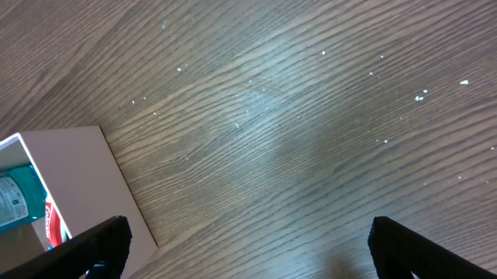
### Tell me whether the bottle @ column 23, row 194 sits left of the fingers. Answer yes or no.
yes

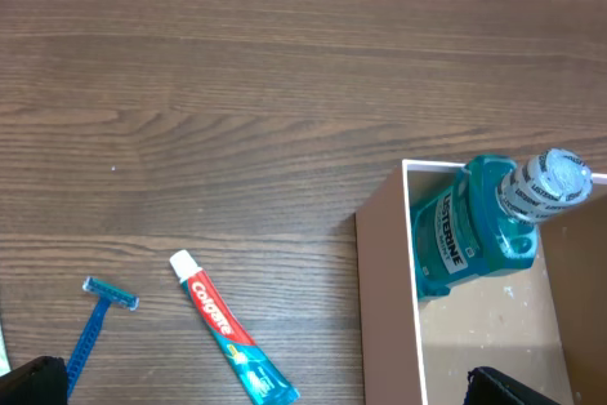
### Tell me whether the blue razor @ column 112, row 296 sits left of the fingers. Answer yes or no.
yes

